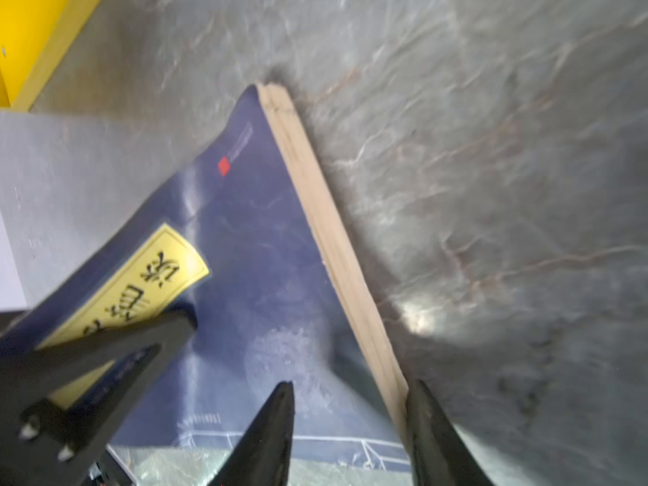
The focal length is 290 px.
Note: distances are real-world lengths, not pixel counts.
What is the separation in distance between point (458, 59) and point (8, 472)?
0.202 metres

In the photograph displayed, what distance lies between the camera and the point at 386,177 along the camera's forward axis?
8.9 cm

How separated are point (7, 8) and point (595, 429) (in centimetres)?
42.1

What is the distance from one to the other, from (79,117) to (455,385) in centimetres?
29.7

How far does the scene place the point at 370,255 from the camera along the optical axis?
99 millimetres

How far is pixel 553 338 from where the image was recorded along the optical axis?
71 millimetres

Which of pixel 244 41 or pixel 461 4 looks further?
pixel 244 41

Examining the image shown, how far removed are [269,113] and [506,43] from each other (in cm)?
7.2

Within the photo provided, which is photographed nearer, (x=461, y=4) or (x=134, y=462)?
(x=461, y=4)

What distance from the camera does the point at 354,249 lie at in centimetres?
10.2

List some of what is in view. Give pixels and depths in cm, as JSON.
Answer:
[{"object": "yellow title label", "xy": [140, 291], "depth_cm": 14.6}]

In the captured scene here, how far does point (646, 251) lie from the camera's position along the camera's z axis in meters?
0.057

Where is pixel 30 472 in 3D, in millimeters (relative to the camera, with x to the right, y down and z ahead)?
(-114, 84, 128)

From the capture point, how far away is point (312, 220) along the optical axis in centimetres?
9.7

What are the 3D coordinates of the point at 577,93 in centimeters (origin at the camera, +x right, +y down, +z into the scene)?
(5.5, -3.0, 5.8)

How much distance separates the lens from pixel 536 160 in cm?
6.5

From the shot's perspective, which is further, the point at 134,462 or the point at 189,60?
the point at 134,462

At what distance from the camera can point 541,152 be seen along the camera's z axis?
6.4cm
